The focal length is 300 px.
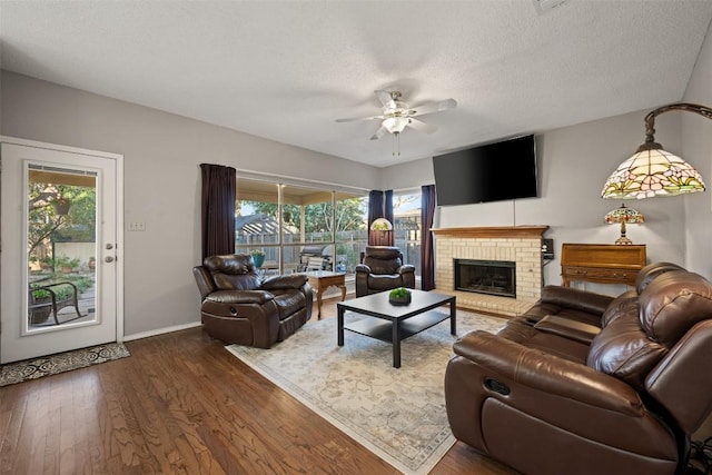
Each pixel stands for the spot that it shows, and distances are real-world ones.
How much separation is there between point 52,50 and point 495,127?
16.2 feet

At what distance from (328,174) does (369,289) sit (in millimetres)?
2359

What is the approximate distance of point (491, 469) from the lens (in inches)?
61.6

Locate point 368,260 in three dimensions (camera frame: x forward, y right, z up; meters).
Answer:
(5.62, 0.24, -0.44)

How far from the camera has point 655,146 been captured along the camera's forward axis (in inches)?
58.8

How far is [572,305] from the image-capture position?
2789 mm

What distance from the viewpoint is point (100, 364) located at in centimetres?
282

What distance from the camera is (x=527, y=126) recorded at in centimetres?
429

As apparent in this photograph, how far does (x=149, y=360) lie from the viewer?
113 inches

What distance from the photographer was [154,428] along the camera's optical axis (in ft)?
6.20

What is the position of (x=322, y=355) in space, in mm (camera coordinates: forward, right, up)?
(2957, -339, -1179)

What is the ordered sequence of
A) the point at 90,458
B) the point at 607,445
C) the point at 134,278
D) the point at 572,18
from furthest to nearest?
the point at 134,278, the point at 572,18, the point at 90,458, the point at 607,445

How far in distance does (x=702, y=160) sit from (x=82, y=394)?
555 cm

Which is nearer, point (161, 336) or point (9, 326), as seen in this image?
point (9, 326)

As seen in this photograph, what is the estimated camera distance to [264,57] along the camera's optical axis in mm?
2574

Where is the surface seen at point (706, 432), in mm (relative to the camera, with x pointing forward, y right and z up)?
(1829, 2171, -1204)

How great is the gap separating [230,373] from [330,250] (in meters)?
3.57

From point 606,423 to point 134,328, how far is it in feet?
14.1

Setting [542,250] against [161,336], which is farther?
[542,250]

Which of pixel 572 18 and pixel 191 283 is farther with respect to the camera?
pixel 191 283

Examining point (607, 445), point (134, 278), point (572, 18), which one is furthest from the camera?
point (134, 278)

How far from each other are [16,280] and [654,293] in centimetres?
487

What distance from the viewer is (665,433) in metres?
1.11
